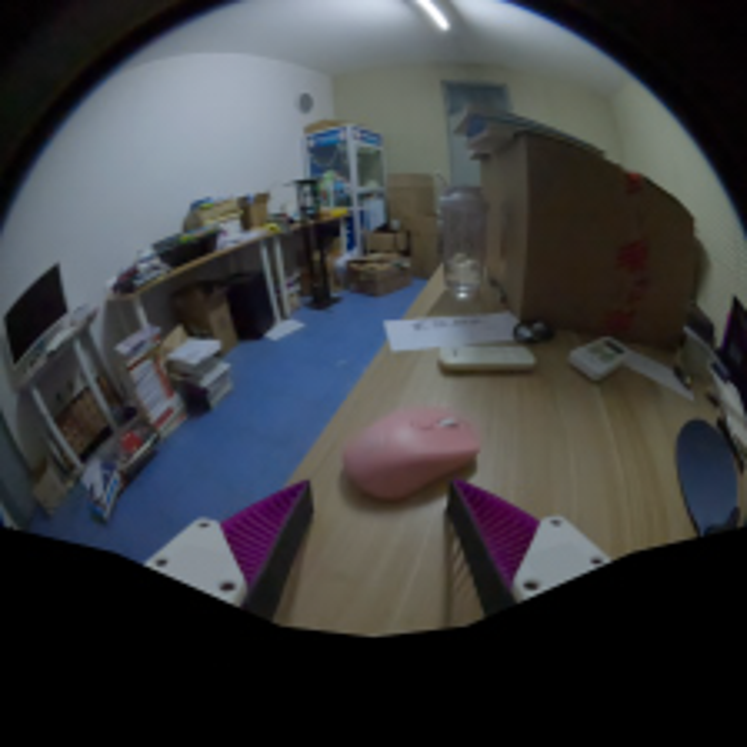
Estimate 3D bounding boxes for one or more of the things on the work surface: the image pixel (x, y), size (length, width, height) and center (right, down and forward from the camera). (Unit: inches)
1. pink computer mouse: [401, 451]; [4.1, 2.1, 1.4]; [1.2, 2.4, 8.6] in

